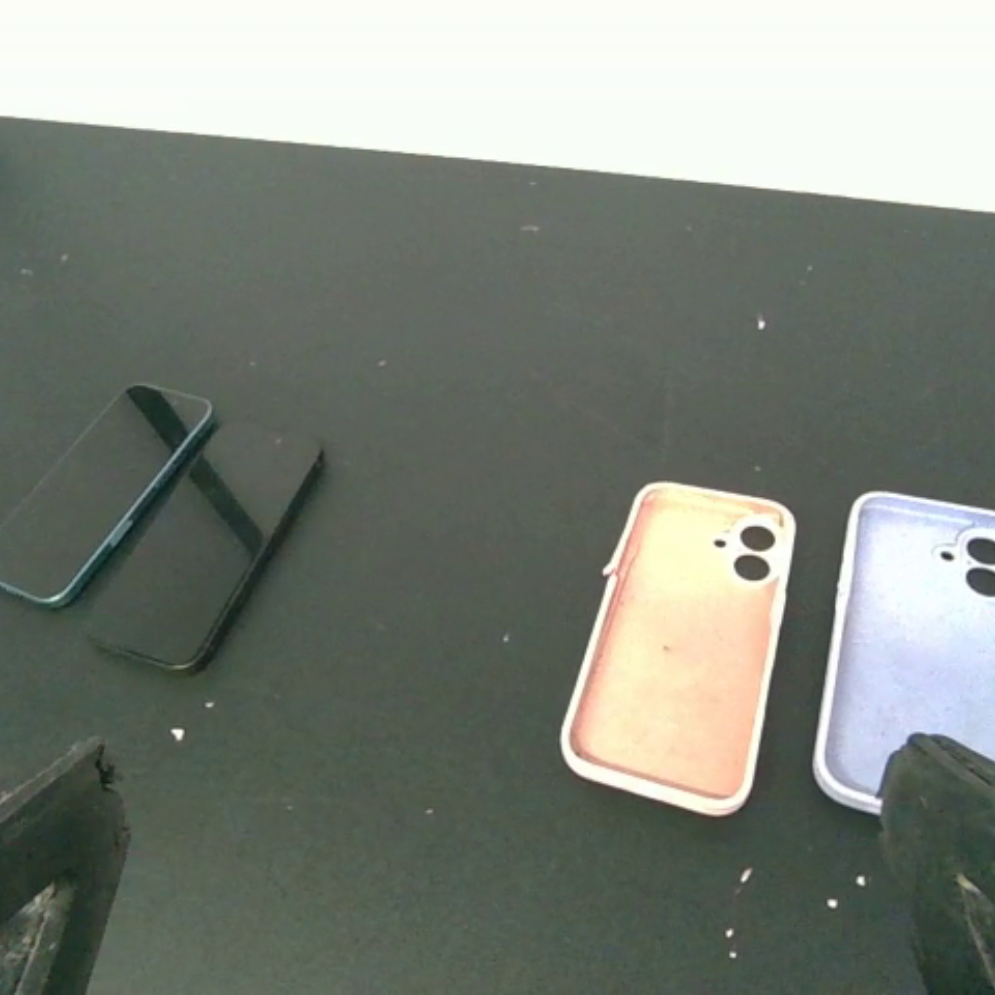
### If the left side of the image is trimmed away right up to the gripper, is the black phone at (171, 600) removed?
yes

### From the camera's point of view, which way should the gripper move to reach the black phone, left or right?
left

